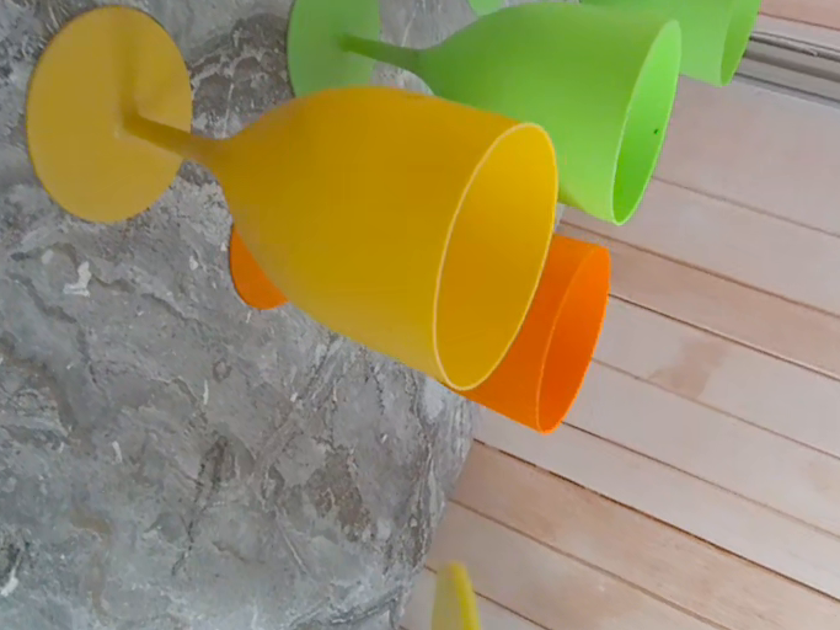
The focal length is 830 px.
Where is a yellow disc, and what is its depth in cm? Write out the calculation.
Position in the image: (111, 67)
Opposite edges: (26, 114), (191, 114)
Span in pixels = 191 - 26 = 165 px
Actual span ~ 6.3 cm
Distance from the camera = focal length * actual span / span in pixels = 830 * 6.3 / 165 = 31.7 cm
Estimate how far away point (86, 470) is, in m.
0.352
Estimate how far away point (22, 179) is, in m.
0.281
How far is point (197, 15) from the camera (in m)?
0.324
